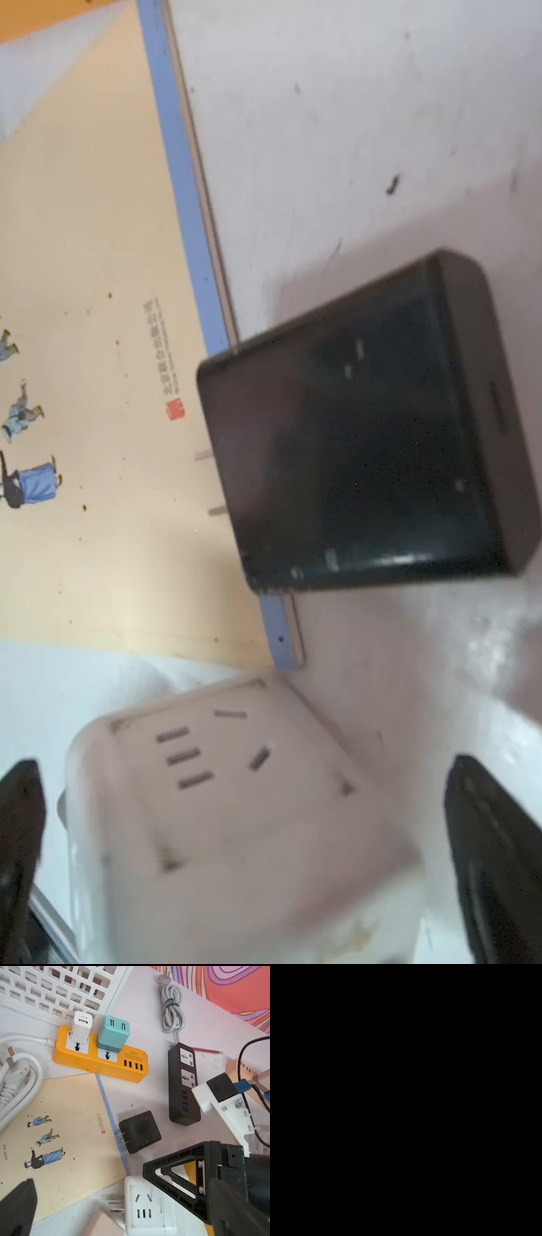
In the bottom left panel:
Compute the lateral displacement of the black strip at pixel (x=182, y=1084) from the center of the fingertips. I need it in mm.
That's 119mm to the right.
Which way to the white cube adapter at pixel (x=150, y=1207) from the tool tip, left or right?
Right, judging by the image.
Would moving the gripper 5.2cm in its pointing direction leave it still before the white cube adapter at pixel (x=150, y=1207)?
yes
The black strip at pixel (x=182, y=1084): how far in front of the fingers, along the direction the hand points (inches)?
10.3in forward.
